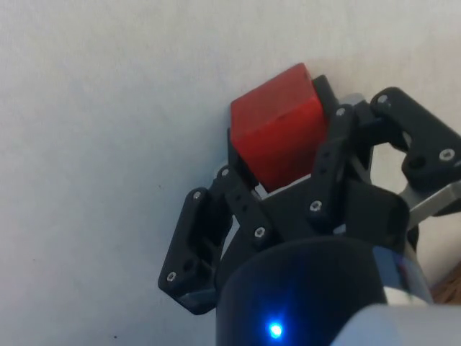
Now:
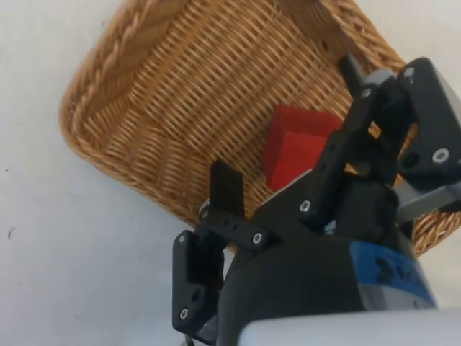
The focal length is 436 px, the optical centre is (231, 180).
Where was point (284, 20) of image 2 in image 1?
out of view
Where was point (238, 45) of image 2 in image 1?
out of view
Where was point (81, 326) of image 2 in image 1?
out of view
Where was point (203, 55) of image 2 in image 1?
out of view
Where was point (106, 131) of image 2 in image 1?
out of view
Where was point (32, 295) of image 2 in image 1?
out of view
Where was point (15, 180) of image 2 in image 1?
out of view
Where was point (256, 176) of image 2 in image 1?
out of view
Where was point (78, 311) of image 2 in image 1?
out of view
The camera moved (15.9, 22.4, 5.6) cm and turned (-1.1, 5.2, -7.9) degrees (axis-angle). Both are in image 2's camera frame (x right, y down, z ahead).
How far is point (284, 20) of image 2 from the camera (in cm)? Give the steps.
Match in image 1: out of view, so can't triangulate
Estimated depth ≈ 31.5 cm
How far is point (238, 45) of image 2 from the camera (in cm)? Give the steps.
Match in image 1: out of view, so can't triangulate
Estimated depth ≈ 32.1 cm
